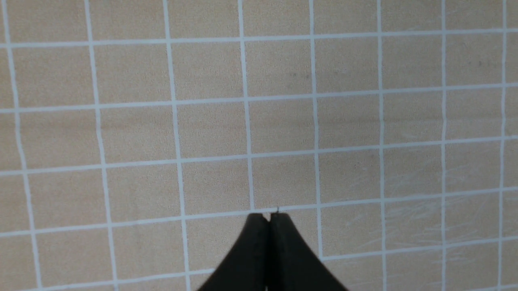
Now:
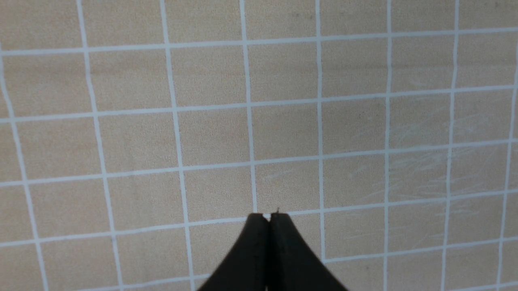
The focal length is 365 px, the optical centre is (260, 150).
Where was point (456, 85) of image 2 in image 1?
[446, 137]
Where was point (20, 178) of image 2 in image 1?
[28, 228]
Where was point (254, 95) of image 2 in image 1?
[254, 147]
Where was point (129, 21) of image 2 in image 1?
[139, 81]
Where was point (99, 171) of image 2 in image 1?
[105, 221]
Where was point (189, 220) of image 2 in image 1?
[190, 268]
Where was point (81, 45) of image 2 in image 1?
[93, 102]
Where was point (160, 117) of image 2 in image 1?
[165, 168]
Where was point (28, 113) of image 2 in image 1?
[40, 165]
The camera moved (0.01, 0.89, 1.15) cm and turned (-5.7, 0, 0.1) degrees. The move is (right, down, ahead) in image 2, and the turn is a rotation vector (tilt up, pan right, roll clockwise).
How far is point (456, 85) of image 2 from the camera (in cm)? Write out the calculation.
Match in image 1: (446, 137)
Lens distortion: small
Without the rotation = (446, 137) rotated by (5.7, 0, -0.1) degrees = (448, 100)
Disparity in y = 100 - 85 = 15 px
Pixels from centre = 100 - 150 = -50 px
Depth = (focal length * move down - pixels from centre * move ahead) / disparity = (365 * 0.89 - (-50) * 1.15) / 15 = (324.85 - (-57.5)) / 15 = 382.35 / 15 = 25.5 cm
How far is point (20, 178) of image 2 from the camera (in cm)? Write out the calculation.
Match in image 1: (28, 228)
Lens distortion: small
Without the rotation = (28, 228) rotated by (5.7, 0, -0.1) degrees = (32, 191)
Disparity in y = 191 - 178 = 13 px
Pixels from centre = 191 - 150 = 41 px
Depth = (focal length * move down - pixels from centre * move ahead) / disparity = (365 * 0.89 - 41 * 1.15) / 13 = (324.85 - 47.15) / 13 = 277.7 / 13 = 21.4 cm
